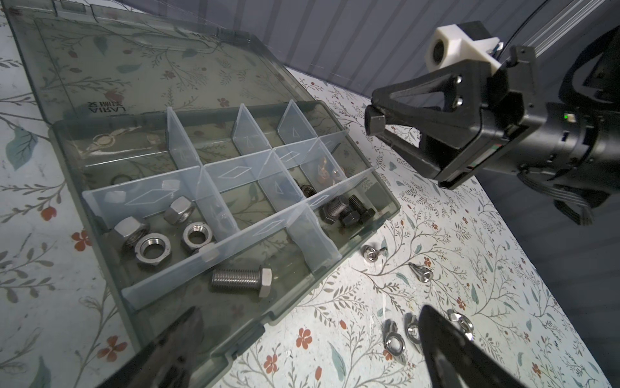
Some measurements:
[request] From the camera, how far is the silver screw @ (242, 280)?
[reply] About 7.4 inches.
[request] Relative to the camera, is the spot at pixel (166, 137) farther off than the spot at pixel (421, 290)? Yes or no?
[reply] No.
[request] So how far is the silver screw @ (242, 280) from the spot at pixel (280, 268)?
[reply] About 1.9 inches.
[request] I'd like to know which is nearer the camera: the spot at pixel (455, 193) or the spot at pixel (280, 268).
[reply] The spot at pixel (280, 268).
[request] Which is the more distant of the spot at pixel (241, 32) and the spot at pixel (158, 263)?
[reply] The spot at pixel (241, 32).
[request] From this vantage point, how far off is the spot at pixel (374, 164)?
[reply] About 16.4 inches.
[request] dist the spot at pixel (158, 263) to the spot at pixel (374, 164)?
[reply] About 14.2 inches.
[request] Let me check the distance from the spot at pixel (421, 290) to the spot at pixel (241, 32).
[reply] About 19.8 inches.
